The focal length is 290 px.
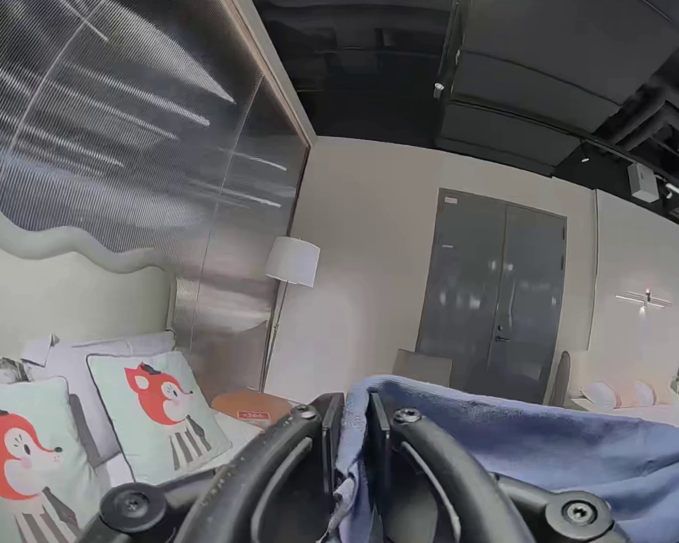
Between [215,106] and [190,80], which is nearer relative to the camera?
[190,80]

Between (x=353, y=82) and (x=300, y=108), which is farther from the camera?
(x=353, y=82)

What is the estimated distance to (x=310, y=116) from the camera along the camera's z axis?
2982 millimetres

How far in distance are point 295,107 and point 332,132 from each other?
716 mm

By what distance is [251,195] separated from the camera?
1986mm

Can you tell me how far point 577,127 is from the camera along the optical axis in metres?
1.604

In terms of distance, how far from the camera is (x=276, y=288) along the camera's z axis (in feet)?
8.680

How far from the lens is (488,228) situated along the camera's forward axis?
8.169 feet

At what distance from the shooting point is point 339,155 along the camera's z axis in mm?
2837

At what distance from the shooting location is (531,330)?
230.7cm

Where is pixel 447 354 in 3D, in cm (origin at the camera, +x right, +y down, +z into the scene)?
(97.7, 76.4, 242.5)

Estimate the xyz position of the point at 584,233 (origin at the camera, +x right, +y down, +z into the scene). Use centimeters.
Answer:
(259.6, -42.5, 228.8)

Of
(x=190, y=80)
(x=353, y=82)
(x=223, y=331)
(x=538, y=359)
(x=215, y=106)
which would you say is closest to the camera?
(x=190, y=80)

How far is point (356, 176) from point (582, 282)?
2.614 metres

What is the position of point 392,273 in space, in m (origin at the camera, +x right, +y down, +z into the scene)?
(0.486, 0.018, 2.591)

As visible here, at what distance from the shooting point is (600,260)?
2208 millimetres

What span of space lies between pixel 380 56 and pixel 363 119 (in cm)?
77.8

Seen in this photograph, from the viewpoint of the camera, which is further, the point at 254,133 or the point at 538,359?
the point at 538,359

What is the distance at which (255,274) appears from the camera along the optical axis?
2218 mm

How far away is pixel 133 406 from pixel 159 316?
0.614 m

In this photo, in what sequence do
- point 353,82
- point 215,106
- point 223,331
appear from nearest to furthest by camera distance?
point 215,106 → point 223,331 → point 353,82

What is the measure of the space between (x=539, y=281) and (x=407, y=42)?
2789 millimetres

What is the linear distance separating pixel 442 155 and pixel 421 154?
21.5 centimetres
